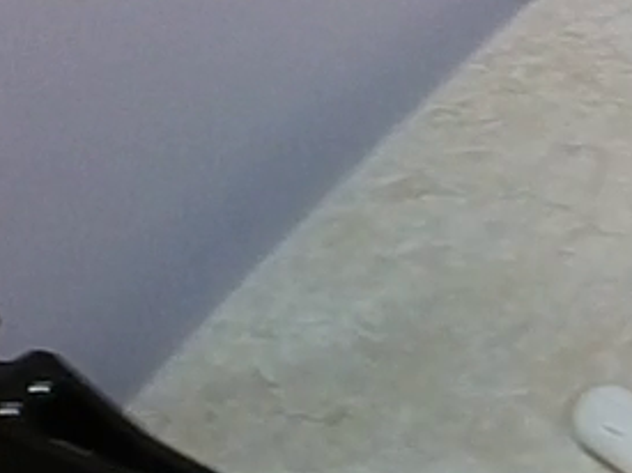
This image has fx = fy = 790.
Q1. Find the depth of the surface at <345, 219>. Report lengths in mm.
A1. 653 mm.

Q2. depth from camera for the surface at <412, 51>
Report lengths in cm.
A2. 73.6 cm.

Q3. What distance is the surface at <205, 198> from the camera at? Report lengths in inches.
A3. 26.7 in.

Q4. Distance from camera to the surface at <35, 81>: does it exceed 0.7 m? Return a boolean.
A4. False

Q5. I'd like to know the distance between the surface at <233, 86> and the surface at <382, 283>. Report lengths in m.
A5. 0.214 m.

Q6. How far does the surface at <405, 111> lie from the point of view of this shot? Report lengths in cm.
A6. 76.0 cm.

